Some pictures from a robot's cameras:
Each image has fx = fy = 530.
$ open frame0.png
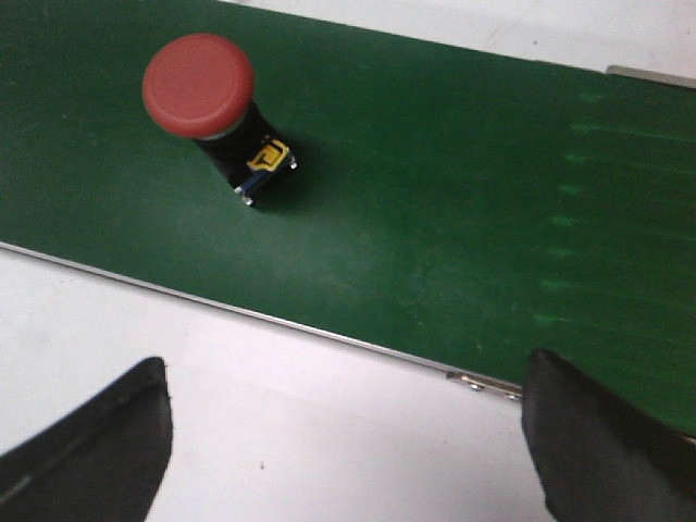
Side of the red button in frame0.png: left.
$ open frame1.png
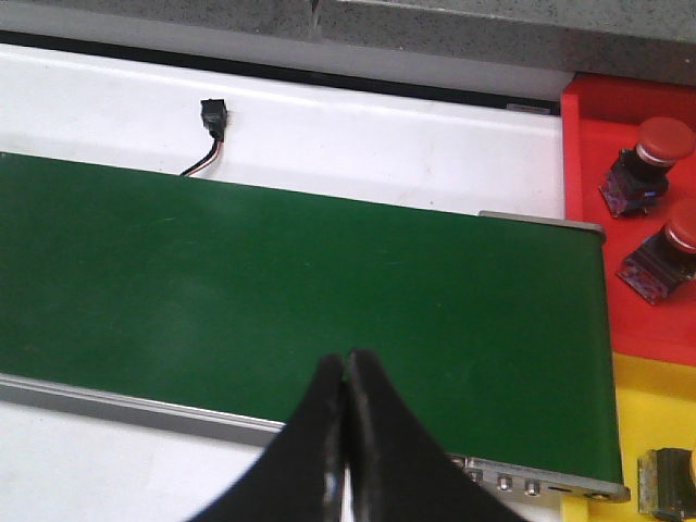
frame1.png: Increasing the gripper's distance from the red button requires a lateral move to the left.
